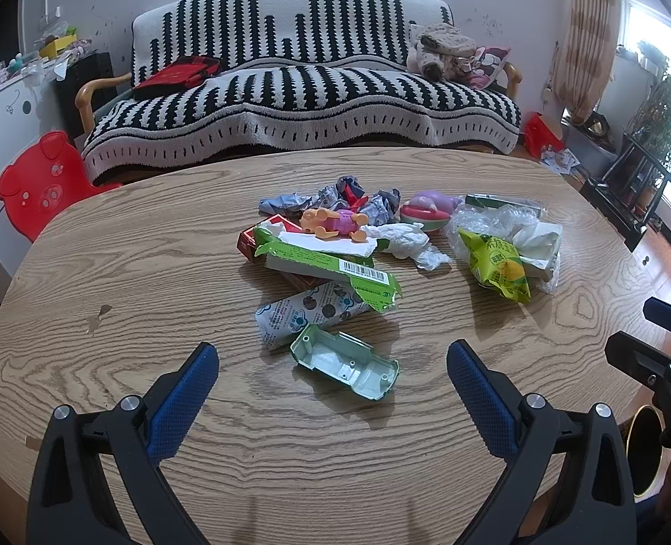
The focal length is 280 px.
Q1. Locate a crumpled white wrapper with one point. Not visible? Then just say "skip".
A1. x=303, y=316

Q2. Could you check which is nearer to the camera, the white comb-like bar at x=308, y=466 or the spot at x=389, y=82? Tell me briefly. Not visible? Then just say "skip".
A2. skip

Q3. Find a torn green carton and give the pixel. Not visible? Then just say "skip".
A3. x=328, y=261

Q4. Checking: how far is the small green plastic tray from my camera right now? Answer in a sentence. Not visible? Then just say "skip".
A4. Judging by eye, the small green plastic tray is 19 centimeters from the camera.

